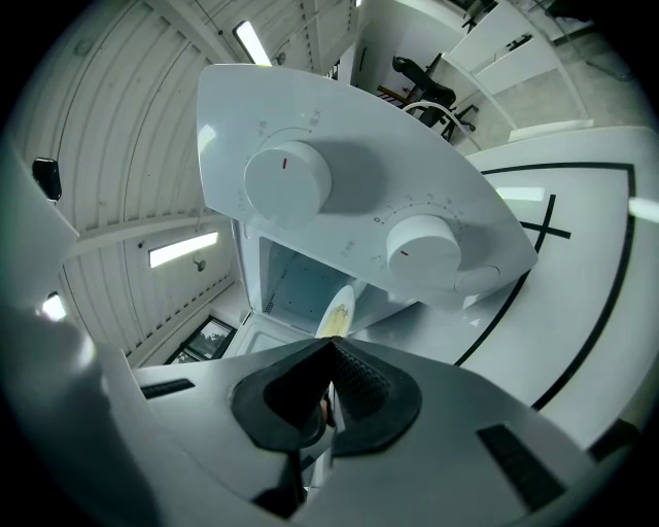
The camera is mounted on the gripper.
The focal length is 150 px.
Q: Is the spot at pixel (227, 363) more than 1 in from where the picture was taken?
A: yep
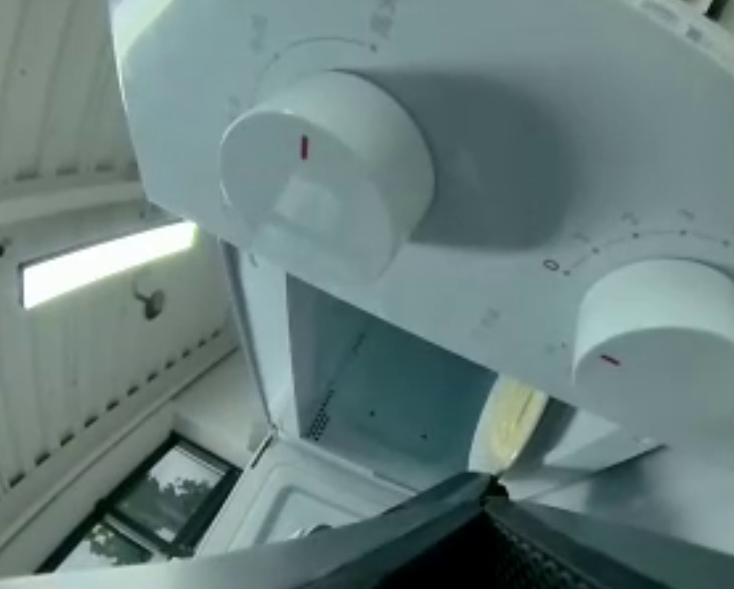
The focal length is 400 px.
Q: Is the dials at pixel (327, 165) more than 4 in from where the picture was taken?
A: nope
